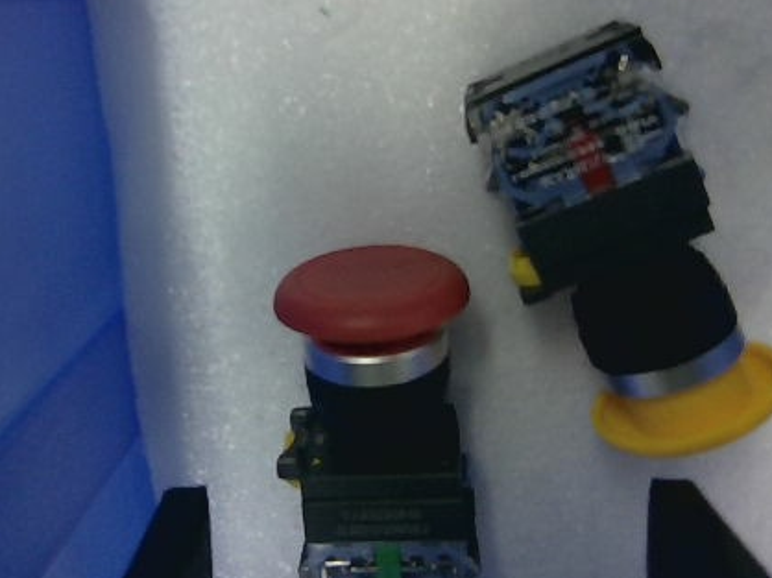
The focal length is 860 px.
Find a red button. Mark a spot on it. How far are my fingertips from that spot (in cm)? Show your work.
Where the fingertips would meet: at (424, 517), depth ≈ 16.0 cm
Red button: at (362, 294), depth ≈ 18.3 cm
Forward = object depth - fingertip depth = 18.3 - 16.0 = 2.3 cm
Right of the fingertips ≈ -1.1 cm
Down from the fingertips ≈ -3.9 cm
Straight-line distance = √(forward² + right² + down²) = √(2.3² + (-1.1)² + (-3.9)²) = 4.7 cm
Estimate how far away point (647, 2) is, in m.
0.19
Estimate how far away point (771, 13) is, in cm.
19.1
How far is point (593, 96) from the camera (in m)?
0.17
